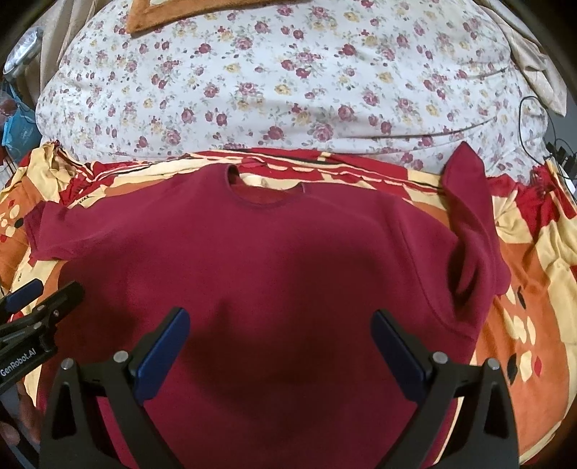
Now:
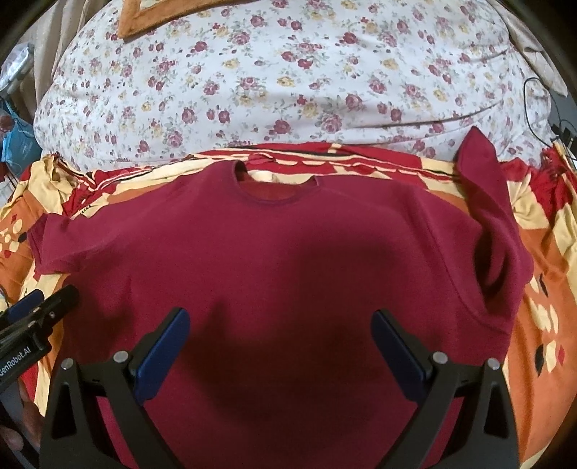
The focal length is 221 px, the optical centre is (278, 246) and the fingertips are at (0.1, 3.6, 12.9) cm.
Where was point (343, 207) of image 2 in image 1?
[324, 214]
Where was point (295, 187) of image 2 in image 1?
[283, 193]
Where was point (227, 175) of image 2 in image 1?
[221, 177]
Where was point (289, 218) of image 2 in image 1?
[274, 221]
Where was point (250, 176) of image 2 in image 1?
[241, 180]
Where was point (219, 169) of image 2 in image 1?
[213, 170]
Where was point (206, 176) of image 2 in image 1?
[201, 176]
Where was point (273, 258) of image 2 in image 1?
[264, 261]
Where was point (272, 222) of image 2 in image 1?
[258, 224]
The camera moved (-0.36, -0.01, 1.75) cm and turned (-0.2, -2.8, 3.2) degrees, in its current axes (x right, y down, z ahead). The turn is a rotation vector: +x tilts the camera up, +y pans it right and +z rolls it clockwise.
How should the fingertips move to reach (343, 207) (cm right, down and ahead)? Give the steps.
Same point in image 1: (324, 214)
Lens distortion: small
Without the rotation = (324, 214) rotated by (0.2, 2.8, -3.2) degrees = (334, 210)
Parallax in x = 334 - 343 = -9 px, too small to triangulate
Estimated depth: about 16.8 cm
Right of the camera: about 5.1 cm
Down from the camera: about -3.1 cm
Offset = (right, down, depth) - fingertips = (5.1, -3.1, 16.8) - (0.1, 3.6, 12.9) = (5.0, -6.7, 3.9) cm
If I closed now, would that point be between the fingertips? no
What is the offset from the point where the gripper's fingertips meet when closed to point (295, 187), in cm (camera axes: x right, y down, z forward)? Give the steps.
Same point in image 1: (283, 193)
Lens distortion: small
Without the rotation = (283, 193) rotated by (0.2, 2.8, -3.2) degrees = (291, 192)
Parallax in y = 192 - 187 = 5 px, too small to triangulate
Estimated depth: about 17.9 cm
Right of the camera = (x - centre x) * depth / focal length = (295 - 278) * 17.9 / 221 = 1.4 cm
Down from the camera = (y - centre y) * depth / focal length = (187 - 246) * 17.9 / 221 = -4.8 cm
Offset = (right, down, depth) - fingertips = (1.4, -4.8, 17.9) - (0.1, 3.6, 12.9) = (1.3, -8.4, 5.0) cm
If I closed now, would that point be between the fingertips? no
